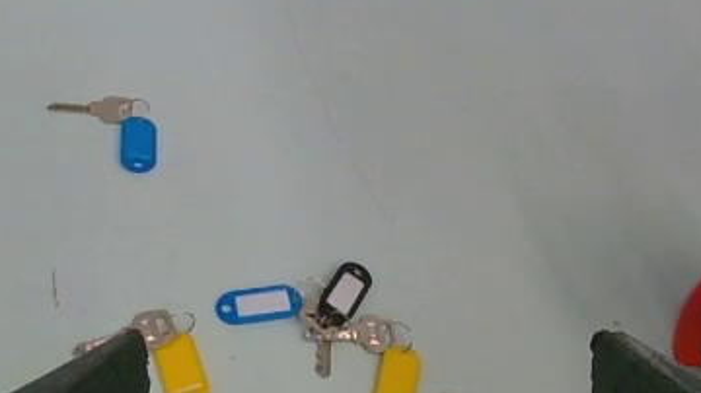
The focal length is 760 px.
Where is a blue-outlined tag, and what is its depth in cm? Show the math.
Location: (265, 304)
Endpoints: (216, 310), (303, 299)
Size in pixels = √((303 − 216)² + (310 − 299)²) = 88 px
Real size ≈ 4.9 cm
Distance = focal length × real size ÷ size in pixels = 760 × 4.9 ÷ 88 = 42.3 cm
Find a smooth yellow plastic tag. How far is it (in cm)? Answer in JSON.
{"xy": [400, 372], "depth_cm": 42.1}
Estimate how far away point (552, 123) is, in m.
0.592
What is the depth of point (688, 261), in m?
0.531
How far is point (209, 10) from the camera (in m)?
0.585
